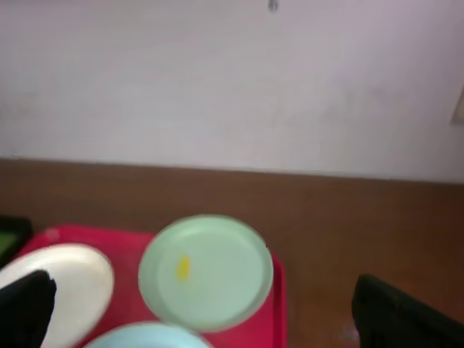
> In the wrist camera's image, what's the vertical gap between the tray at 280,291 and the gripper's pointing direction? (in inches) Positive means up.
-9.4
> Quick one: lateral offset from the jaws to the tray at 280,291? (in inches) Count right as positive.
4.0
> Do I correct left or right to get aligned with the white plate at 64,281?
left
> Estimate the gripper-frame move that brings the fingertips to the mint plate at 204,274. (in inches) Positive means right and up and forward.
[0.1, -9.7, 10.8]
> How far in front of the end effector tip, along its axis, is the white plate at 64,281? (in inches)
10.9
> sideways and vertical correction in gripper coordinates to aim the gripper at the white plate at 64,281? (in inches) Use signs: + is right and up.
[-8.0, -10.4]
